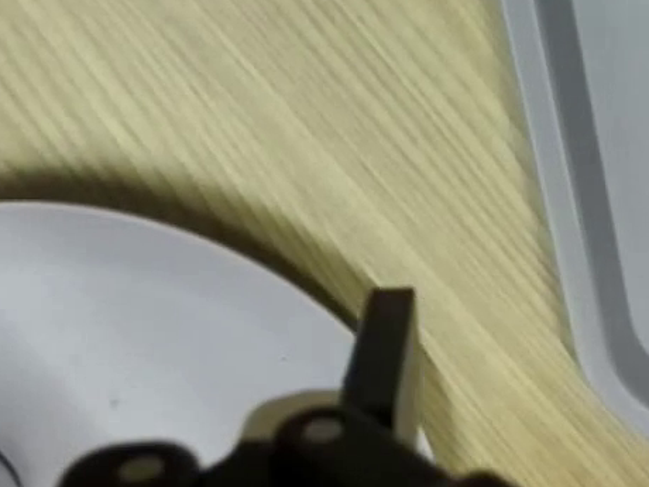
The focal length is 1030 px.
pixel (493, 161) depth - 33.5 cm.
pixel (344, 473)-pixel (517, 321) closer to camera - Pixel (344, 473).
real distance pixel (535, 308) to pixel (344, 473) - 26.2 cm.
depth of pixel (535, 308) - 35.8 cm.
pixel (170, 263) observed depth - 36.7 cm.
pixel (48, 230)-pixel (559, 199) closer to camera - Pixel (559, 199).
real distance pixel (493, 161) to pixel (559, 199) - 2.8 cm.
